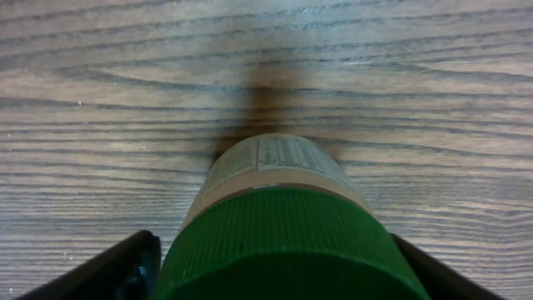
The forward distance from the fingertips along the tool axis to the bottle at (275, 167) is 0.006 meters.
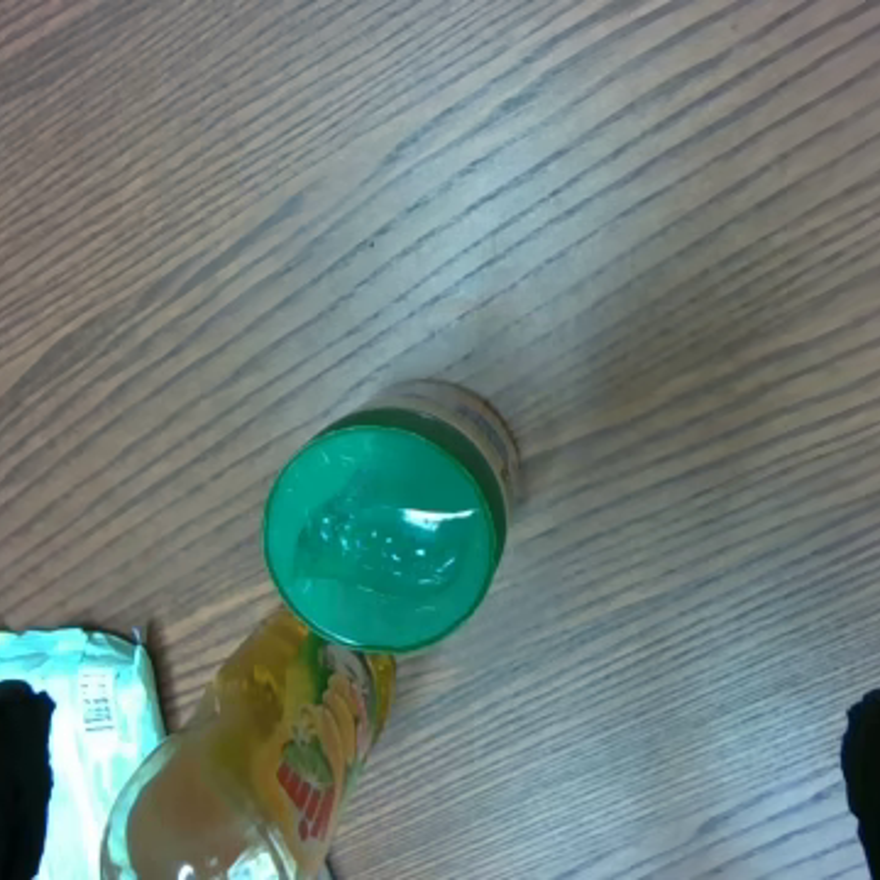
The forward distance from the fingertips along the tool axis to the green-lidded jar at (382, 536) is 0.109 meters.
